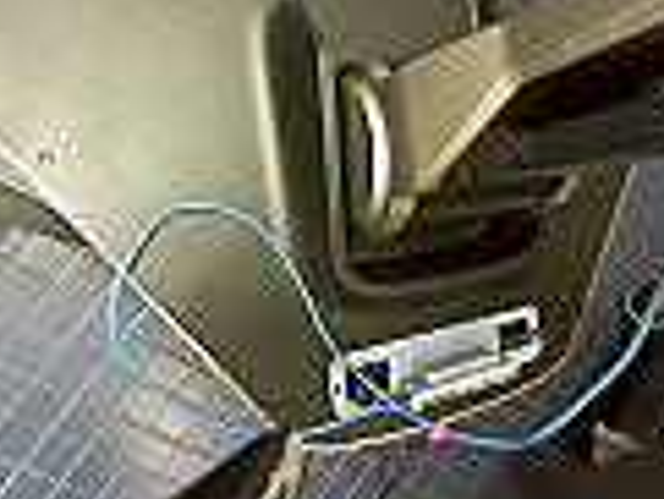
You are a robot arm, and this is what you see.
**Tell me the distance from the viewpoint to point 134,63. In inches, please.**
12.9

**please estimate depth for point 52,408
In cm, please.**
62.6

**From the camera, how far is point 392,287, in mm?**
377

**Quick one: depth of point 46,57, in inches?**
12.2

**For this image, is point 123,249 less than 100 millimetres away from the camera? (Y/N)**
N.

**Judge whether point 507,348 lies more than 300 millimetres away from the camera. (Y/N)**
Y.

